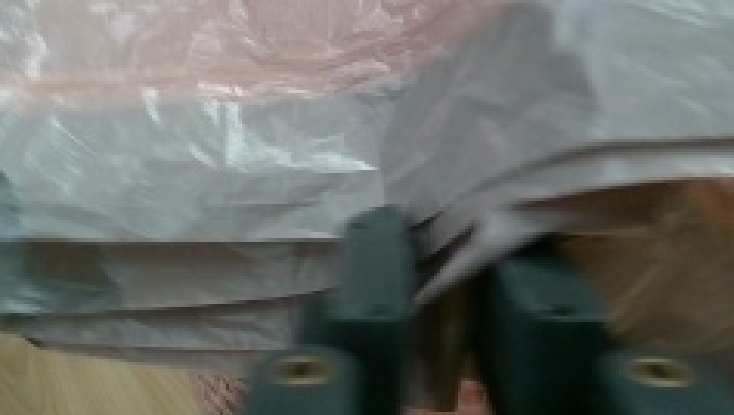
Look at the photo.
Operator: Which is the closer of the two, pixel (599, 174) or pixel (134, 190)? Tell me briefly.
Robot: Pixel (599, 174), I think.
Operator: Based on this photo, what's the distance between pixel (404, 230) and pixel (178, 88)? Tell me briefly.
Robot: ~67 mm
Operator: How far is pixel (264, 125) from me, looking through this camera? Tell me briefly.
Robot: It's about 128 mm away.
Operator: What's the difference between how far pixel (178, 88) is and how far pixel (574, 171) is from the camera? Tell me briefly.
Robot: Something like 54 mm.
